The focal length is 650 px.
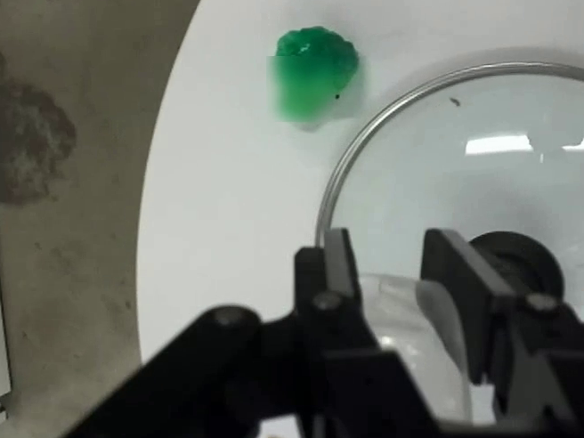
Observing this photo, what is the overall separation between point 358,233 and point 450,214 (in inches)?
2.53

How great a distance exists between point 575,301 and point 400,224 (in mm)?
115

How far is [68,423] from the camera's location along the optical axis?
163.3 centimetres

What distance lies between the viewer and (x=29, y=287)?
1625 millimetres

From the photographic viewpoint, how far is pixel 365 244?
1.481 ft

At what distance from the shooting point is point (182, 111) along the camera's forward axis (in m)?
0.505

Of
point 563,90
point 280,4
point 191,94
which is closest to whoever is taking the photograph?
point 563,90

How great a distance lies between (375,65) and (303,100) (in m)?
0.058

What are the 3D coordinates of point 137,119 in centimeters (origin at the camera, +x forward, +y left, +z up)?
(137.5, 32.9, 21.2)

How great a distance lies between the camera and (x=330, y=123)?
453 millimetres

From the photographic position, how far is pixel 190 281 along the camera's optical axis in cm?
52.6

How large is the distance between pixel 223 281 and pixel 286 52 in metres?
0.195

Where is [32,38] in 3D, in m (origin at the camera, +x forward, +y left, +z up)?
(1.468, 0.596, 0.414)

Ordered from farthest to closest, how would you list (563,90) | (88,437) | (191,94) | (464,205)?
(191,94) > (464,205) > (563,90) > (88,437)

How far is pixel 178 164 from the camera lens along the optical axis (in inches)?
20.21

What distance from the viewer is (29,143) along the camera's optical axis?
1.535 meters

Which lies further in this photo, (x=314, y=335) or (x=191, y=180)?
(x=191, y=180)

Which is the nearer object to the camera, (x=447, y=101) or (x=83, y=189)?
(x=447, y=101)

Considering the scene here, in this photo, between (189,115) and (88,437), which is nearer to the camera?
(88,437)

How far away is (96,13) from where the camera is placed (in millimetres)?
1368

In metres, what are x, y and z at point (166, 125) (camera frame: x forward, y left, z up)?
(0.514, 0.100, 0.075)

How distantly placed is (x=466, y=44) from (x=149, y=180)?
0.267 meters

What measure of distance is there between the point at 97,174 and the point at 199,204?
3.339 feet
